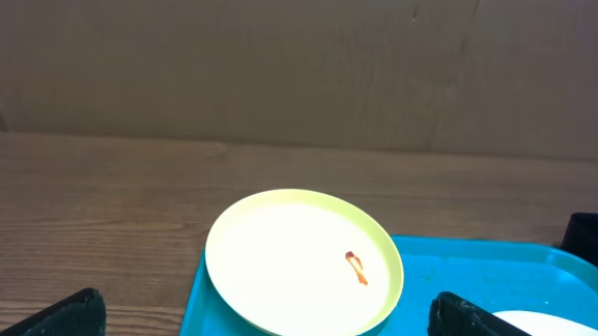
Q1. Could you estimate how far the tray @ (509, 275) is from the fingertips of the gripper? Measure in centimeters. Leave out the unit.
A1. 36.3

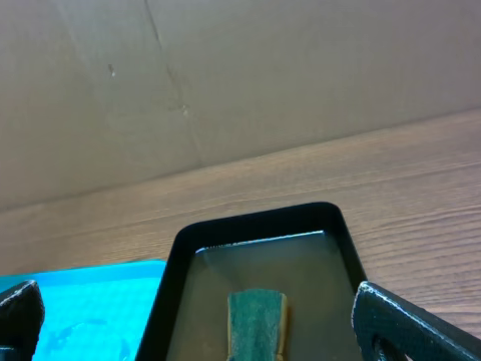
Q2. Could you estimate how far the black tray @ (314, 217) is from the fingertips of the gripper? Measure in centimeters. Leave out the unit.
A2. 30.0

